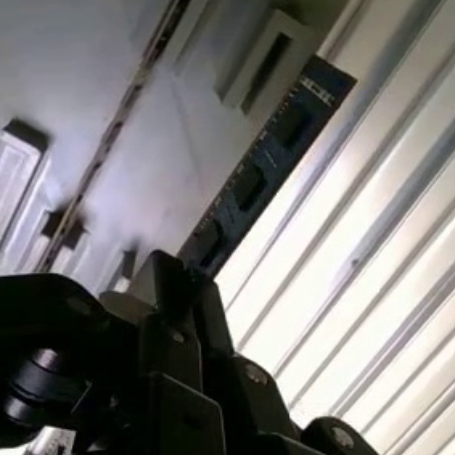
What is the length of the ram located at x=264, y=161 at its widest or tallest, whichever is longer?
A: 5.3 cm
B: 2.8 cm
A: 5.3 cm
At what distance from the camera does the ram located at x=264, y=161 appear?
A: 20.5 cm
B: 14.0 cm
B: 14.0 cm
